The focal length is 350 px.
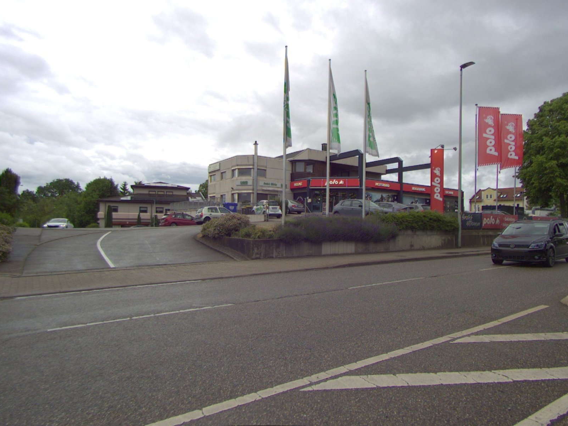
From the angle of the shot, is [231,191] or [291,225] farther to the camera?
[231,191]

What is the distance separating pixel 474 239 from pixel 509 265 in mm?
11642

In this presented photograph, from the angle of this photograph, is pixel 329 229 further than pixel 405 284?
Yes

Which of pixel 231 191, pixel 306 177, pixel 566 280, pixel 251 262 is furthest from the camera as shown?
pixel 231 191

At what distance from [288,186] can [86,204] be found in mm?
54418

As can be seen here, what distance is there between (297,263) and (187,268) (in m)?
3.73

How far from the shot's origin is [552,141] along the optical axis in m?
43.7

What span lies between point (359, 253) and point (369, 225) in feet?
6.93

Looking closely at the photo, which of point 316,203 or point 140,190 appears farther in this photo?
point 140,190

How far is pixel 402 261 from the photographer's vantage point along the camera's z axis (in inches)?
522

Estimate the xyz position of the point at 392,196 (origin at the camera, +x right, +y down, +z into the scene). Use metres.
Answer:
(13.53, -1.94, 44.57)

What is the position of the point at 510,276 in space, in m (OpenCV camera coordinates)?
(5.86, 1.57, 9.39)

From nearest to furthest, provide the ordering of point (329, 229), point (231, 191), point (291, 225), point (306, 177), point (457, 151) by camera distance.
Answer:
1. point (291, 225)
2. point (329, 229)
3. point (457, 151)
4. point (306, 177)
5. point (231, 191)

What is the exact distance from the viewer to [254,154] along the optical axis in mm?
40792

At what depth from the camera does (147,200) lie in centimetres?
6832

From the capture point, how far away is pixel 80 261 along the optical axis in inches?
418

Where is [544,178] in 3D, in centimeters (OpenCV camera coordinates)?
(3171, -405, 4439)

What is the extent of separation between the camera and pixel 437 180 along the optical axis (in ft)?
71.7

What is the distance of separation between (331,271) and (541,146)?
156ft

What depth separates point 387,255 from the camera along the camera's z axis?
48.0 ft

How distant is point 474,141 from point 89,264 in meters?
24.4

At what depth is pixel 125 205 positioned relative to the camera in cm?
6683

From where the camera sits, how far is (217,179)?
1775 inches
